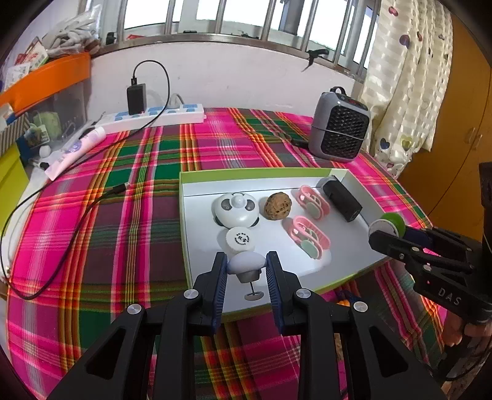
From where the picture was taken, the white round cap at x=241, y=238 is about 161 mm away.
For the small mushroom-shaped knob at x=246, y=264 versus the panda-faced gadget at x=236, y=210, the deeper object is the panda-faced gadget.
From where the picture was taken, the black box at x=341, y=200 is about 224 mm away.
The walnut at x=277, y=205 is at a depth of 191 mm.
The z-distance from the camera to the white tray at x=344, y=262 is 182 mm.
